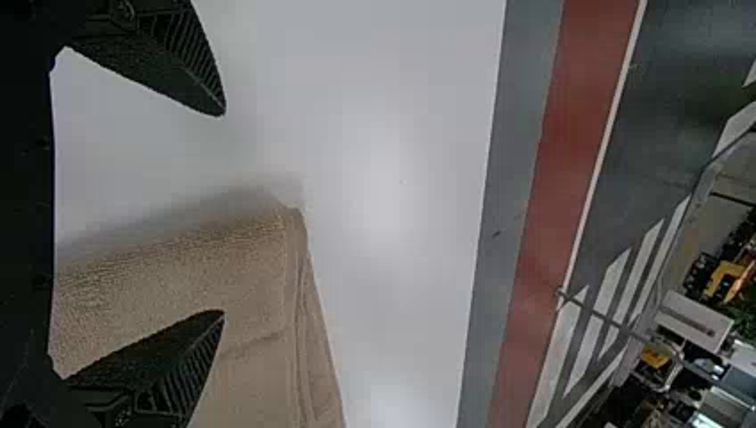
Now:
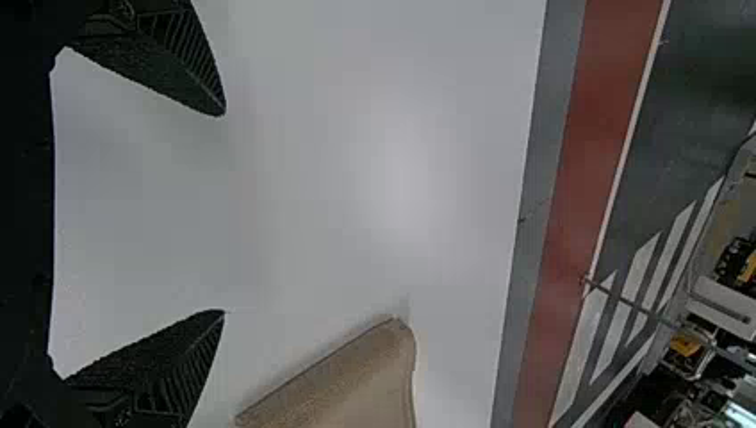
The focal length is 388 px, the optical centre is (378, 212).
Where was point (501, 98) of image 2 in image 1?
[460, 125]
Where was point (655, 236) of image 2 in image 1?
[625, 252]
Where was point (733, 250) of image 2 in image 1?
[700, 265]
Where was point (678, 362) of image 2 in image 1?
[648, 374]
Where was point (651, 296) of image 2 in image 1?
[622, 310]
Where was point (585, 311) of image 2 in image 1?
[560, 322]
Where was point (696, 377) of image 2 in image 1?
[665, 388]
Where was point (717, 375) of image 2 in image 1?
[685, 385]
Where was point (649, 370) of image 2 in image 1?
[621, 382]
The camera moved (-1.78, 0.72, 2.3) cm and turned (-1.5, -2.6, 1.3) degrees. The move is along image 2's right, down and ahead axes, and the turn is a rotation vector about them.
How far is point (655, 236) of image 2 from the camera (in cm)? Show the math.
In image 1: (625, 252)
Lens distortion: small
With the camera's turn undone = (625, 252) rotated by (1.5, 2.6, -1.3) degrees = (651, 237)
Shift in x = 651 − 655 = -4 px, too small to triangulate
Depth by eye ≈ 406.6 cm
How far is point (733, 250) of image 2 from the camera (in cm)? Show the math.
In image 1: (700, 265)
Lens distortion: small
With the camera's turn undone = (700, 265) rotated by (1.5, 2.6, -1.3) degrees = (731, 249)
Shift in x = 731 − 733 = -2 px, too small to triangulate
Depth by eye ≈ 676.1 cm
